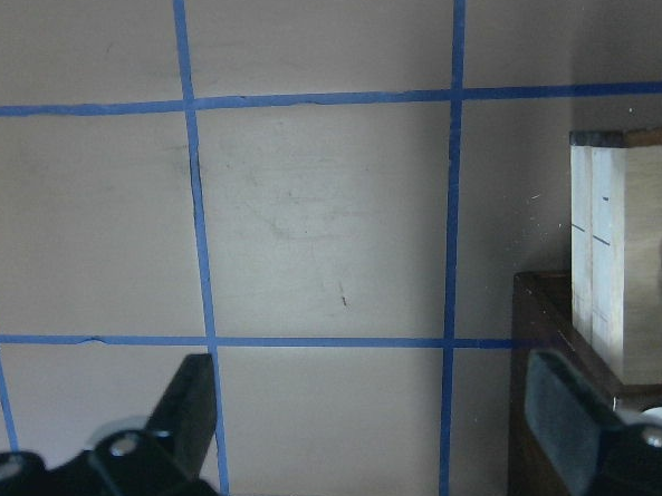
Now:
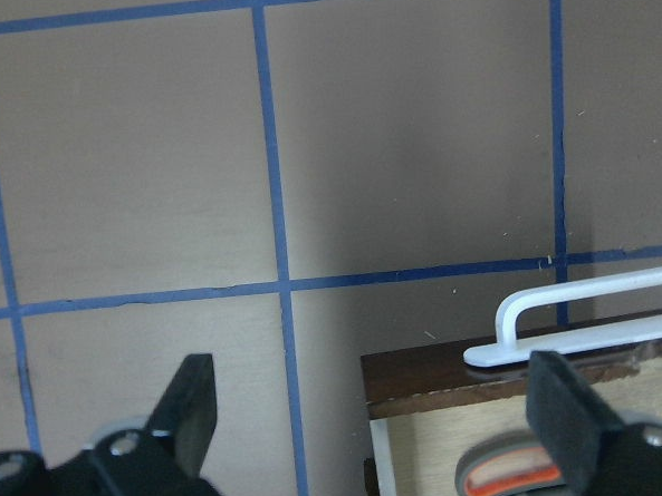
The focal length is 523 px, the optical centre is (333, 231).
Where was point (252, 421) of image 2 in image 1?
[408, 230]
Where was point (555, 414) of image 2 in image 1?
on the gripper
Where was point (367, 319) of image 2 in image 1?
[536, 134]
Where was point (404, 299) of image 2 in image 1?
[577, 116]
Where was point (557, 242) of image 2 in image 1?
out of view
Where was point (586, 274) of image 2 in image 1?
out of view
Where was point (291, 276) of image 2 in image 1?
[465, 85]
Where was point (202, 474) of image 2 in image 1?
[354, 277]
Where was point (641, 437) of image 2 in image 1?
on the gripper
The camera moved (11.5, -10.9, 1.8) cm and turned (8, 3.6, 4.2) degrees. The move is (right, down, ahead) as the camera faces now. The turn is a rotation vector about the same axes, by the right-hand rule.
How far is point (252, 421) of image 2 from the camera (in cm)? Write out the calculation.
Match in image 1: (408, 230)
Lens distortion: small
Without the rotation = (408, 230) rotated by (-8, -3.6, -4.2) degrees = (378, 299)
Parallax in x = 378 - 252 = 126 px
Pixels from centre = 378 - 333 = 45 px
Depth = (focal length × move right - pixels from centre × move ahead) / parallax = (523 × 11.5 - 45 × 1.8) / 126 = (6014.5 - 81) / 126 = 5933.5 / 126 = 47.1 cm
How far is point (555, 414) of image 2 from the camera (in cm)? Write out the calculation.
Match in image 1: it moves with the camera, so can't triangulate
Depth by eye ≈ 12.4 cm
